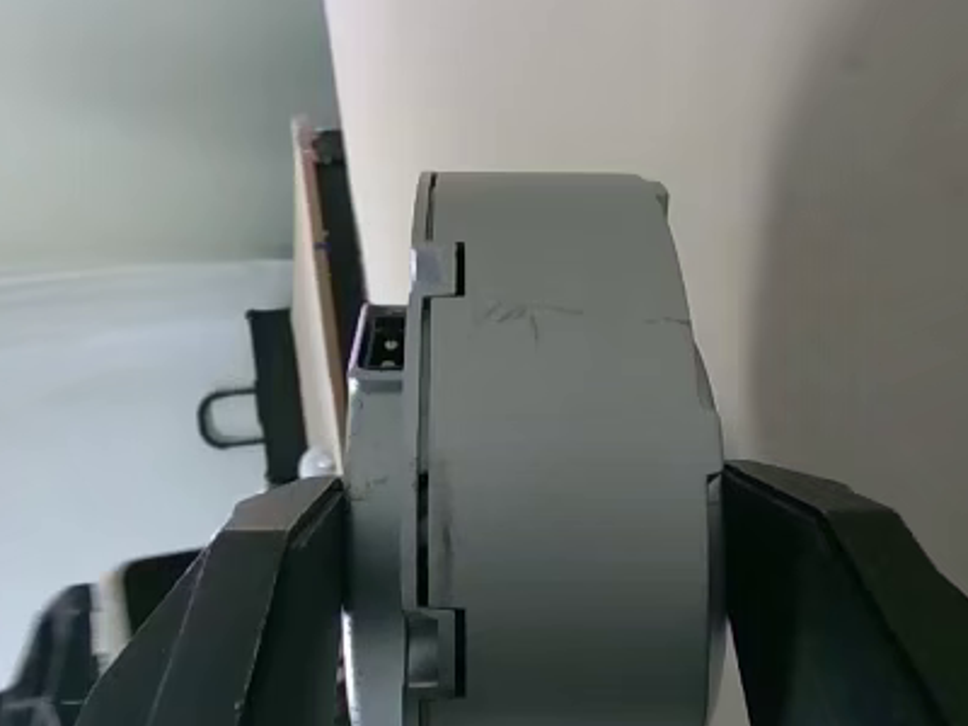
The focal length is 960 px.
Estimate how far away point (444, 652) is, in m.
0.08
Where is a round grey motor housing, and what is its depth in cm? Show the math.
Location: (533, 644)
Edges: (352, 552), (712, 552)
Apparent span = 712 − 352 = 360 px
Actual span ≈ 3.4 cm
Depth = focal length × actual span / apparent span = 960 × 3.4 / 360 = 9.1 cm
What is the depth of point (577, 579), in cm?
8.3
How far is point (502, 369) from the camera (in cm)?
9.1
